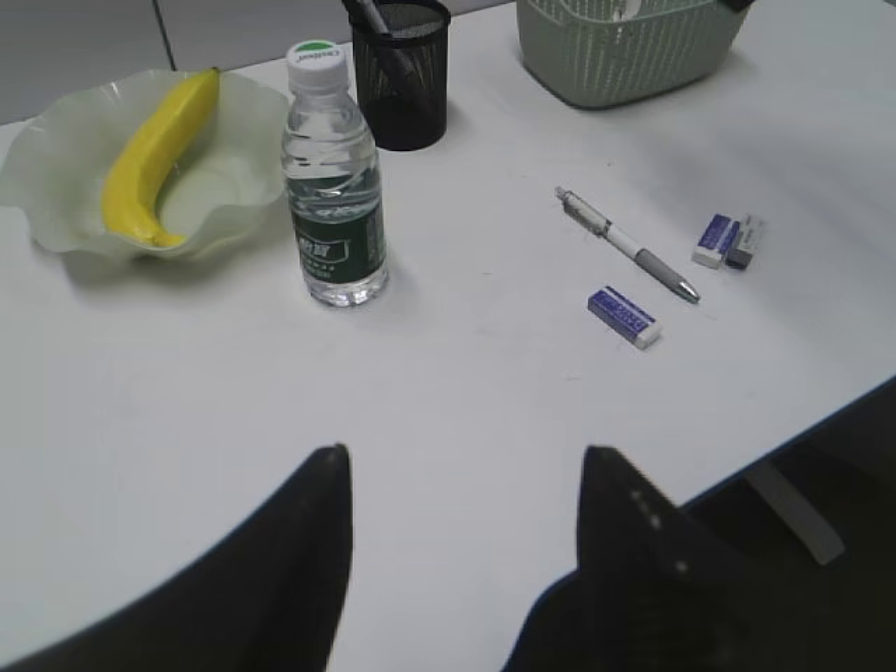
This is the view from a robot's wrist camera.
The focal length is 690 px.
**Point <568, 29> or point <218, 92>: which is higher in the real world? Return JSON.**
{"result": "point <568, 29>"}

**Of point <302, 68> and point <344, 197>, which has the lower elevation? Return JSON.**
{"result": "point <344, 197>"}

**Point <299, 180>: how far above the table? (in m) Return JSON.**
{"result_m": 0.105}

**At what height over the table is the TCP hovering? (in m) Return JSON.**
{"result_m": 0.243}

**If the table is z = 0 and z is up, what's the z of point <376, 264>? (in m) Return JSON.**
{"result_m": 0.031}

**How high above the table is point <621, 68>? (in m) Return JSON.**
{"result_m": 0.047}

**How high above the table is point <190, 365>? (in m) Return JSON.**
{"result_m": 0.000}

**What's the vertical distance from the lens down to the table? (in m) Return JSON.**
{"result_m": 0.356}

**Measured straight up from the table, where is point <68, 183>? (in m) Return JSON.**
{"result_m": 0.020}

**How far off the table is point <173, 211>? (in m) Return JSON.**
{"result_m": 0.000}

